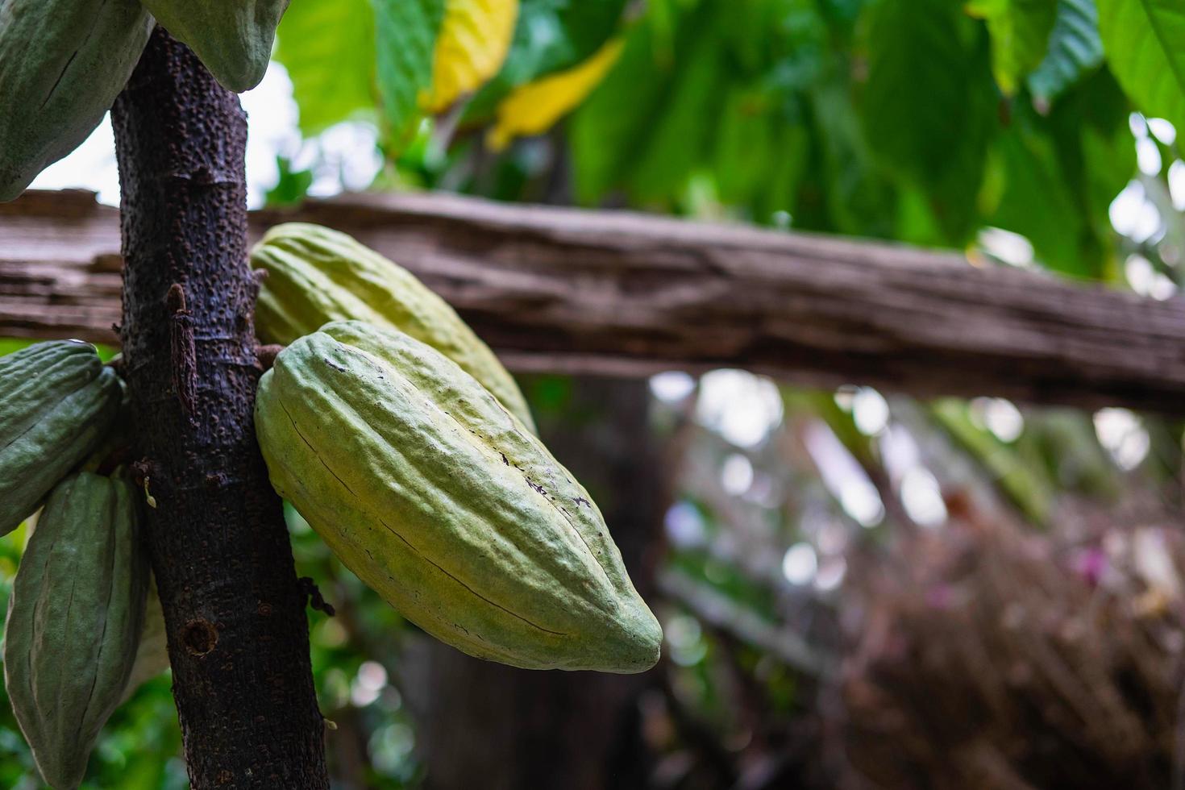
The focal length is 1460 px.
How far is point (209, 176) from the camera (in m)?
0.58
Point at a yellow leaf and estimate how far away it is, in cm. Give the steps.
Position in the image: (550, 97)
Edges: (486, 141), (622, 45)
Size in the image = √((622 - 486)² + (141 - 45)²) = 166 px
Real size ≈ 12.0 cm
Depth = focal length · real size / size in the image = 1460 · 12.0 / 166 = 105.5 cm
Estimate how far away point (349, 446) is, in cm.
53.7
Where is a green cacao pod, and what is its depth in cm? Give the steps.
Position in the image: (448, 502)
Edges: (277, 356), (643, 669)
Size in the image = √((643 - 277)² + (669 - 356)²) = 482 px
Real size ≈ 17.7 cm
Depth = focal length · real size / size in the image = 1460 · 17.7 / 482 = 53.6 cm
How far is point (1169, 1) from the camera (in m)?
0.66
